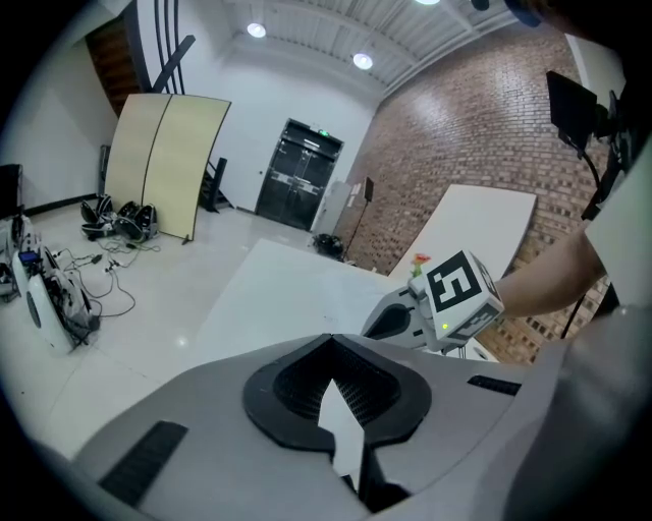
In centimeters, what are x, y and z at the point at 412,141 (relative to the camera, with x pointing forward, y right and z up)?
(213.1, 144.0, 205.9)

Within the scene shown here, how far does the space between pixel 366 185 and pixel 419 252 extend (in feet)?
5.555

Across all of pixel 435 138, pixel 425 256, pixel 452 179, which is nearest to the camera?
pixel 425 256

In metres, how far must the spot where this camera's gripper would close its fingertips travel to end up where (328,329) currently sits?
0.175

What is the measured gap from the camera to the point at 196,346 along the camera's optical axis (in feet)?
0.446

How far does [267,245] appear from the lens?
1.687ft

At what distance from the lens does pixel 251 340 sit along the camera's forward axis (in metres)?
0.185

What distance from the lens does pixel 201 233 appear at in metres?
2.054

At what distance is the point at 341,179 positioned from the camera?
494.0cm

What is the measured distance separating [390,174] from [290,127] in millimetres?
3697

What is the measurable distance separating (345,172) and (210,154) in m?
4.383

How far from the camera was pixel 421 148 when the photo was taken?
1.904 meters

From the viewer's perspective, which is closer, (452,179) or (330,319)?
(330,319)

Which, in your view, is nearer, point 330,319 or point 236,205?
point 330,319

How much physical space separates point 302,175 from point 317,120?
1893 millimetres

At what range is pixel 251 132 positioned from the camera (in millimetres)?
3567

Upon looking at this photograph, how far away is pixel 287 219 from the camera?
5.059m

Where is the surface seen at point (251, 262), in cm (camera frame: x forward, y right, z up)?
(36.9, -20.1, -0.7)

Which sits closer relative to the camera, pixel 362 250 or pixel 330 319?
pixel 330 319

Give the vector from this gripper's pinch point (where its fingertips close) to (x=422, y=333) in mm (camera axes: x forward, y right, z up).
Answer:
(55, 107, -39)

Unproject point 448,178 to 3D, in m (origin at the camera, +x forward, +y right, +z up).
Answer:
(1.411, 1.380, 0.938)

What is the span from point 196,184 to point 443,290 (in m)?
2.331

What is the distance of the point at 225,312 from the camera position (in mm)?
202

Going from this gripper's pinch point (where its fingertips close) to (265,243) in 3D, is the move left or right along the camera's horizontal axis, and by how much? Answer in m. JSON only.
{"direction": "left", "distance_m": 0.235}

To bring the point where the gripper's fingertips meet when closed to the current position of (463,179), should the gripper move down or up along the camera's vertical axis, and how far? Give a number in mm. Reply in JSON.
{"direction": "up", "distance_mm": 905}

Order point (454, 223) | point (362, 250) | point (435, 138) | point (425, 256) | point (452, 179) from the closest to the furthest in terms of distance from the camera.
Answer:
point (425, 256) < point (454, 223) < point (452, 179) < point (435, 138) < point (362, 250)

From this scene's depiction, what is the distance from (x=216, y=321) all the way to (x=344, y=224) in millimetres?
3912
